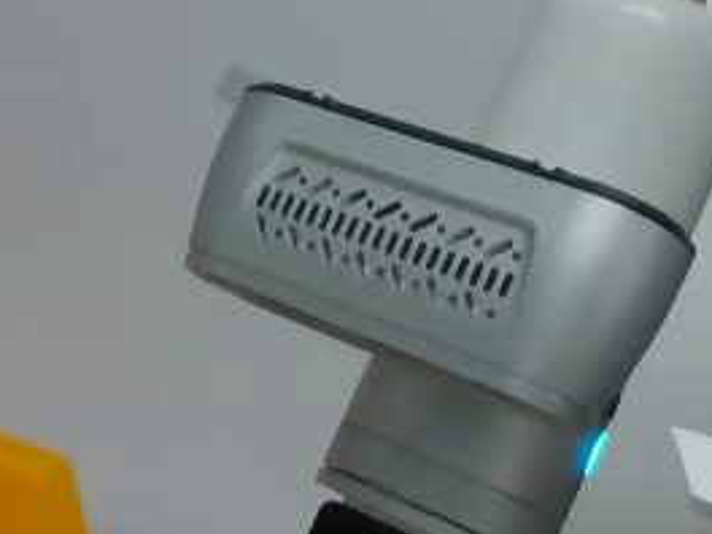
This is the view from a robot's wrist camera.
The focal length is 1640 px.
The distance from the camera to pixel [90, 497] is 35.4 inches.
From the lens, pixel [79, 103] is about 34.7 inches away.
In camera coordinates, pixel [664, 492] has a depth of 112.2 inches.
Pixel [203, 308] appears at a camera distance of 34.6 inches.
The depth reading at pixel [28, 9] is 34.7 inches.
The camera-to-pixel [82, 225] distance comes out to 34.9 inches.
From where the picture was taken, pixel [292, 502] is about 34.8 inches away.
